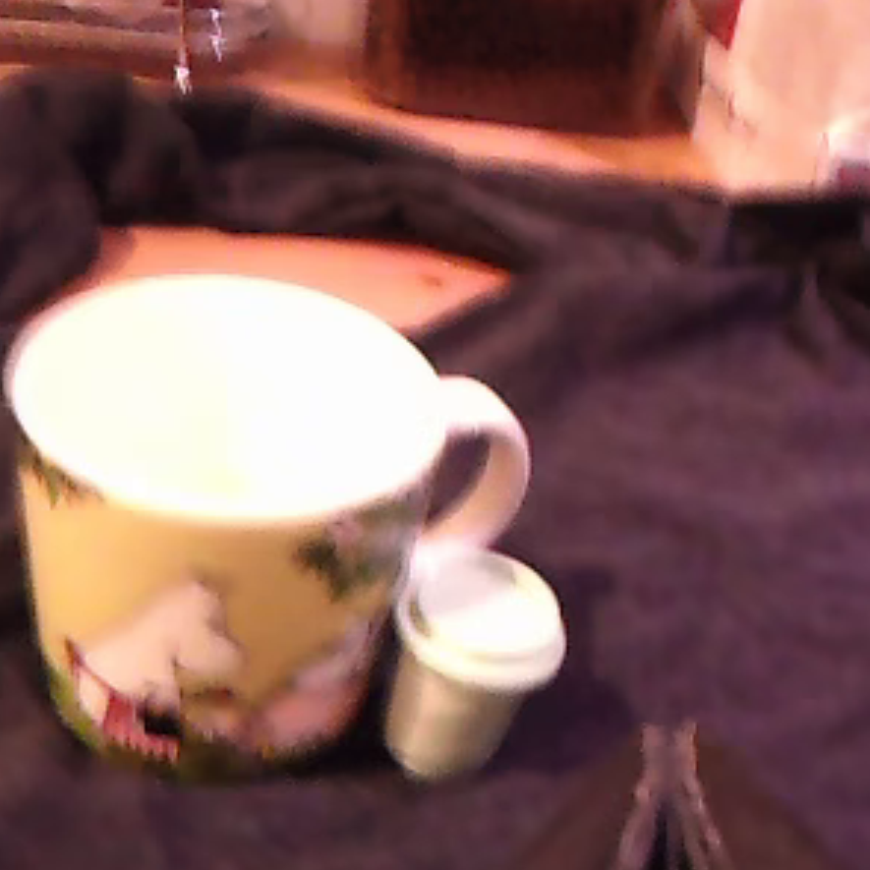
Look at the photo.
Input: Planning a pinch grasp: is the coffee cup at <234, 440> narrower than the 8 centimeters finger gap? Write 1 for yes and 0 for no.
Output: 0
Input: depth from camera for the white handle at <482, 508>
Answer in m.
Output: 0.325 meters
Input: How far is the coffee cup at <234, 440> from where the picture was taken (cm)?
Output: 30.4 centimeters
